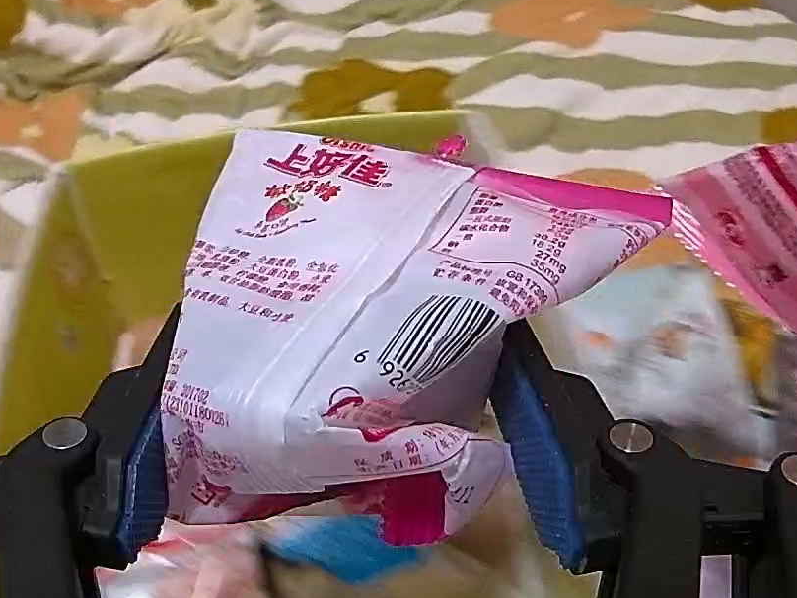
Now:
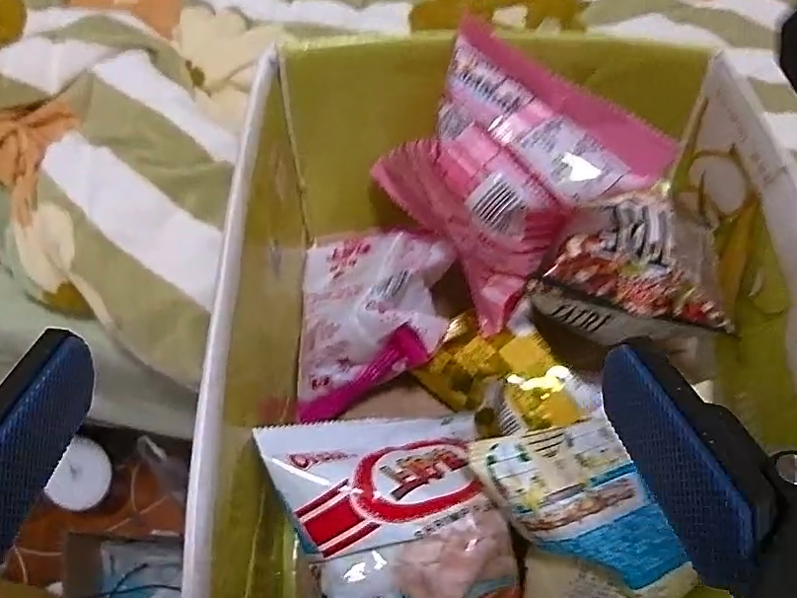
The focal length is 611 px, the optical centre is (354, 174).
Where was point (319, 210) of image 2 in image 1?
[129, 298]
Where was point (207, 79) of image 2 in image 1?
hidden
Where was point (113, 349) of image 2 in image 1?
hidden
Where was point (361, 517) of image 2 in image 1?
hidden
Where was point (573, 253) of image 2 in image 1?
moved
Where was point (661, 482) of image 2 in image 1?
on the gripper
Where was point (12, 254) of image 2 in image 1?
out of view
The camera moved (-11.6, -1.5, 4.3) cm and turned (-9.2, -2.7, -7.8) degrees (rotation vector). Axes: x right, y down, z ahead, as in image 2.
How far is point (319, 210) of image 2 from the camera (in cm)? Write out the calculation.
Same point in image 1: (129, 298)
Lens distortion: too large to triangulate
Estimated depth ≈ 35.3 cm
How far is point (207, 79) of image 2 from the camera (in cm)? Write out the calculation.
Same point in image 1: hidden, so can't triangulate
Estimated depth ≈ 71.3 cm
